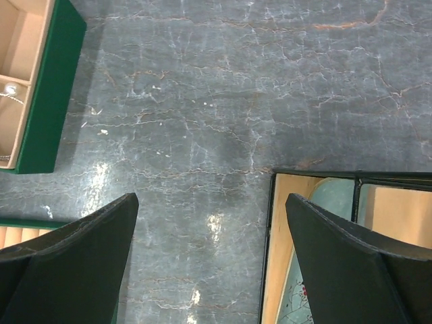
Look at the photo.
How far ahead, along the approach direction, is the box seen at (54, 88) from the gripper fingers? Answer in inches.
Roughly 5.7 inches ahead of the tips.

Left or right: which way must the jaws travel to line up with the box seen at (54, 88)?
Hmm, left.

